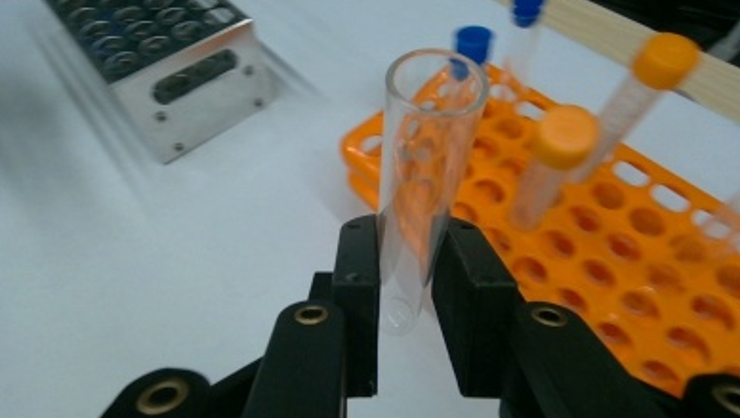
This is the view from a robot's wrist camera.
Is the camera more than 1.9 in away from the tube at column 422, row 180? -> yep
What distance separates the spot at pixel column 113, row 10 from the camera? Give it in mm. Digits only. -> 293
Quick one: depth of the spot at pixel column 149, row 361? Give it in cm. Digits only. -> 23.2
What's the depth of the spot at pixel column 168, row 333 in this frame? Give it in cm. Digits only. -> 24.1
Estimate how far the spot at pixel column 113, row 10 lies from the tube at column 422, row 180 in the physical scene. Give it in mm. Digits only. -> 324
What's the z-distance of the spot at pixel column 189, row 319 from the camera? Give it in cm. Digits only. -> 24.5
